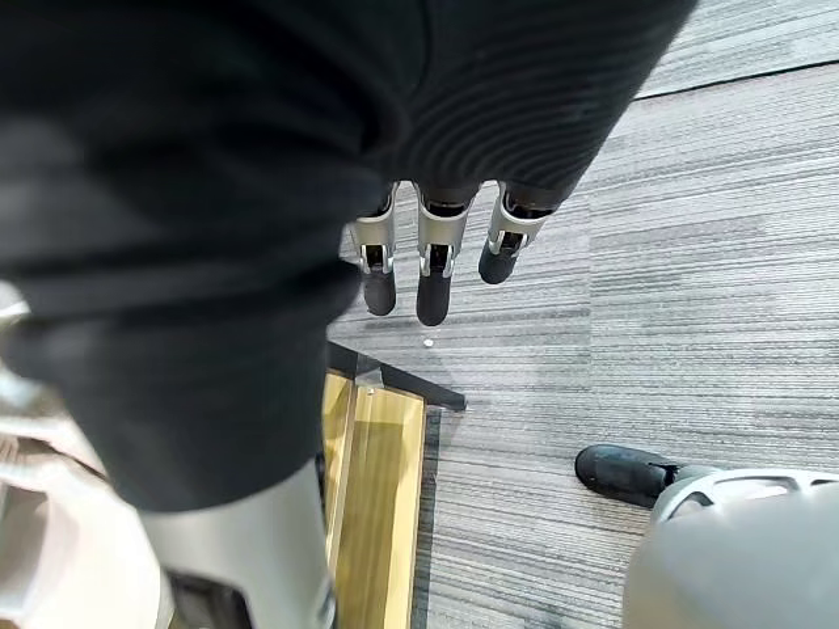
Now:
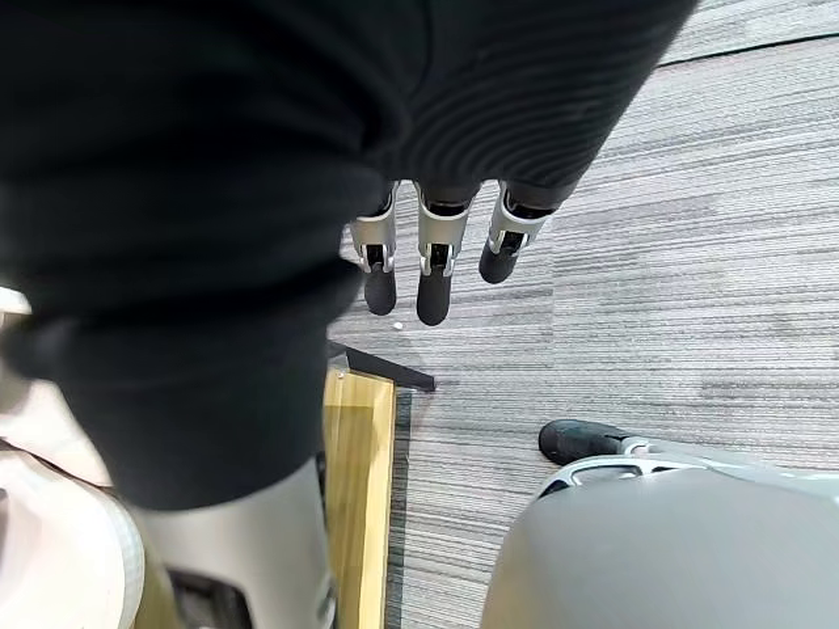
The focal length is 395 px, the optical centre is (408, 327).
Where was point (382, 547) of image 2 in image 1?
[408, 570]
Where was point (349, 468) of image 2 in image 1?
[376, 486]
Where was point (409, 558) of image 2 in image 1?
[435, 584]
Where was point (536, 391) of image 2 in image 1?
[572, 414]
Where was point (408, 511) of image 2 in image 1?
[435, 534]
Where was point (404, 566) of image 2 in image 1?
[429, 592]
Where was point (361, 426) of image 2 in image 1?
[390, 443]
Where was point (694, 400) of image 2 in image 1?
[745, 429]
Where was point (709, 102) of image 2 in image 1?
[755, 122]
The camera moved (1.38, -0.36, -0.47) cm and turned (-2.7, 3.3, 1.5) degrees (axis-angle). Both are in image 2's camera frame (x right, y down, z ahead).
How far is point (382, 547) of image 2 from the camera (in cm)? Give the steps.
Match in image 1: (408, 570)
Lens distortion: small
Without the rotation = (408, 570) rotated by (2.7, -3.3, -1.5) degrees = (391, 546)
Shift in x = 391 - 382 = 9 px, too small to triangulate
Depth by eye: about 52.6 cm
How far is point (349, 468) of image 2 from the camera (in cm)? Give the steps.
Match in image 1: (376, 486)
Lens distortion: small
Without the rotation = (376, 486) rotated by (2.7, -3.3, -1.5) degrees = (358, 467)
Shift in x = 358 - 349 = 9 px, too small to triangulate
Depth by eye: about 54.9 cm
